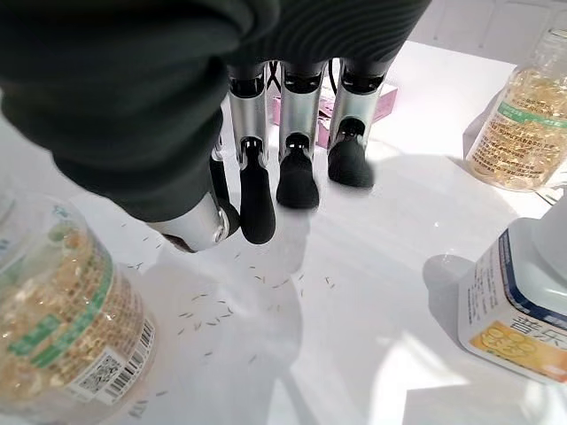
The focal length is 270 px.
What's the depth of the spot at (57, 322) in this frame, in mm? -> 81 millimetres.
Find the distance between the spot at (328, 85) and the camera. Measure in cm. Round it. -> 24 centimetres.
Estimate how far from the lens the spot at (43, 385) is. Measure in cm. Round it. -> 8 centimetres.
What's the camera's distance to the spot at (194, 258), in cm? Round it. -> 15 centimetres.
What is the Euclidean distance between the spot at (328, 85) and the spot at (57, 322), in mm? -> 242 millimetres.
